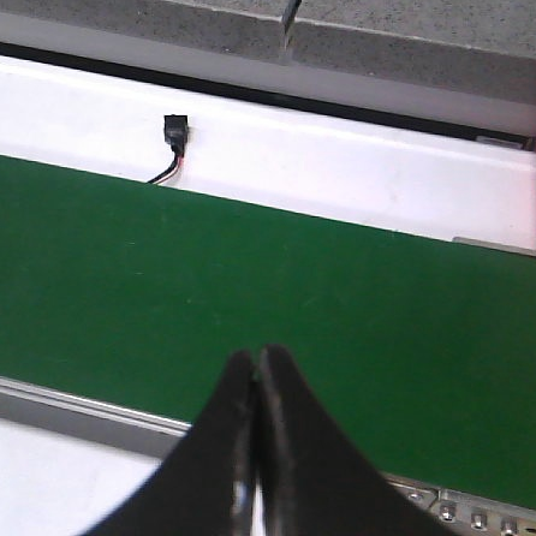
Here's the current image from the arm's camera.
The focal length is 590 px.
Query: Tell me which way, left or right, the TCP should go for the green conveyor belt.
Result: left
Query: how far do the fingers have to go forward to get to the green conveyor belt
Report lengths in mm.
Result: 214 mm
